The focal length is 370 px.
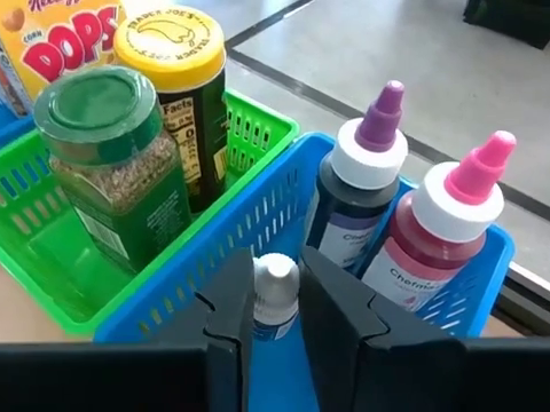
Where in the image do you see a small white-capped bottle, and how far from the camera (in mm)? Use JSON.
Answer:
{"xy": [275, 285], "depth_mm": 102}

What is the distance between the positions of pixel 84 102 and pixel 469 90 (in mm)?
2012

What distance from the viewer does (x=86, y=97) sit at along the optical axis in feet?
0.43

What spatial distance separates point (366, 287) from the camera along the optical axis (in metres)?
0.08

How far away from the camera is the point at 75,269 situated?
0.678 ft

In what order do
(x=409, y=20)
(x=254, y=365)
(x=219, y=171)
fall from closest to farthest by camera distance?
(x=254, y=365), (x=219, y=171), (x=409, y=20)

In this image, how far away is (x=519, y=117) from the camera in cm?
172.5

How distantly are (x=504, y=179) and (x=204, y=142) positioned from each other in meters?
1.58

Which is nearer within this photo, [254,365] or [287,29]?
[254,365]

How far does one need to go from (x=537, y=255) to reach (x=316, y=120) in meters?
0.91

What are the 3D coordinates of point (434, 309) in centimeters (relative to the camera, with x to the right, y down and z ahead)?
(7.9, 5.2, 19.2)

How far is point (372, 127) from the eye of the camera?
13.8cm

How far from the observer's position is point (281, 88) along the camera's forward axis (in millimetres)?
1700

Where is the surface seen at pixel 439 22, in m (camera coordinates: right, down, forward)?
(0.941, -1.059, 2.198)

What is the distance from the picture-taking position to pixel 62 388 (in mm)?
34

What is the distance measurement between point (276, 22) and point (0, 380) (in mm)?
2293

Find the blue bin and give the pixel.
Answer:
[225, 248]

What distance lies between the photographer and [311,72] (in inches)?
70.93

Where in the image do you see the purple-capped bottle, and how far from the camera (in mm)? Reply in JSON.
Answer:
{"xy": [361, 188], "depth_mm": 153}

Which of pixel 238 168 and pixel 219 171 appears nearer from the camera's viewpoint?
pixel 219 171
